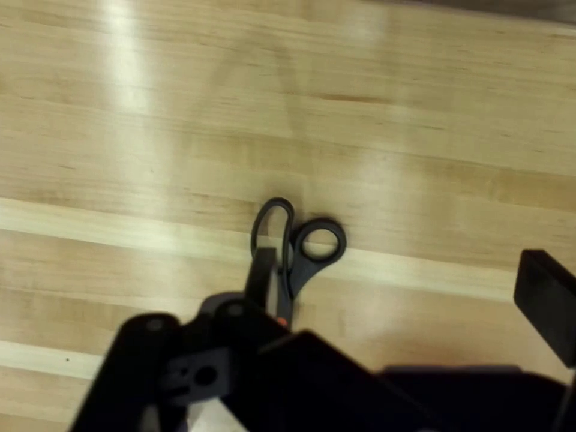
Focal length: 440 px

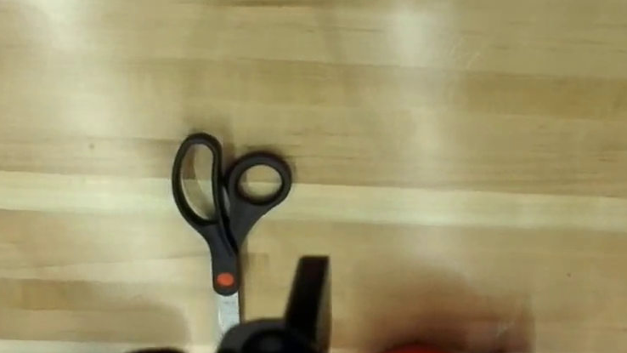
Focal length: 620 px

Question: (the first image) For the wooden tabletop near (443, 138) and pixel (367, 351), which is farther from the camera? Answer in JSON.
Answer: {"answer": "pixel (367, 351)"}

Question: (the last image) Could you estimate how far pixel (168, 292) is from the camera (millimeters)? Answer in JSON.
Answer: {"answer_mm": 444}

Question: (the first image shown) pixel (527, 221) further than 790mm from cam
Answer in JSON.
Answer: {"answer": false}

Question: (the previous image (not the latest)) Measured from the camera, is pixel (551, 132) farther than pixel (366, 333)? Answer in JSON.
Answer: {"answer": false}

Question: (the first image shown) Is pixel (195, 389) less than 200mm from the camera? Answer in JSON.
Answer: {"answer": true}

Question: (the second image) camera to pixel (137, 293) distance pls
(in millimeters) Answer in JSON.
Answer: {"answer_mm": 447}

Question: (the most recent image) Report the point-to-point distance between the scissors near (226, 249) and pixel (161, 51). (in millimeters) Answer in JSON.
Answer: {"answer_mm": 127}

